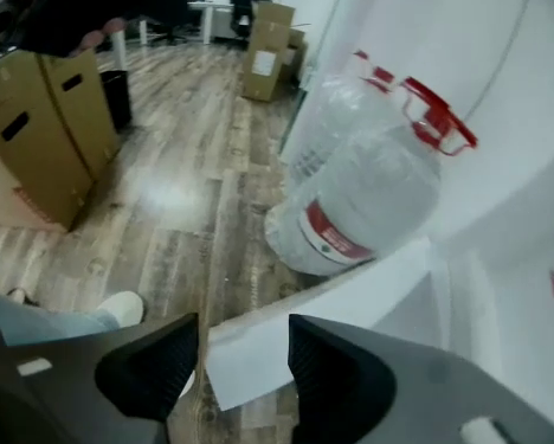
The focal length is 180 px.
Compute the depth of point 290,75 in camera coordinates. Use centimetres. Tell me briefly.
162.3 centimetres.
What depth does the camera see point 128,91 at in centimetres? Tell me briefly.
Looks like 62.3 centimetres.
How far from the camera would you say point 216,108 is in centimetres? Tell me briefly.
It's 98.1 centimetres away.
Which is closer to the camera if you compare point 147,283 and point 192,124? Tell me briefly.
Looks like point 147,283.
If I drew a straight line from point 152,232 to point 290,75, how long would it be in centimetres? Tell me briefly.
Best guess: 204.4 centimetres.
What's the depth to point 176,265 in centimetres? Tell me briefly.
I'd estimate 45.3 centimetres.
If you measured straight from point 147,283 to point 216,108 with a ruler, what would you get in centimetres? Tell me briefly.
The distance is about 107.6 centimetres.
Tell me how far into the scene point 152,232 sits, measured from the camera. Use centimetres. Tell me briefly.
47.3 centimetres or so.
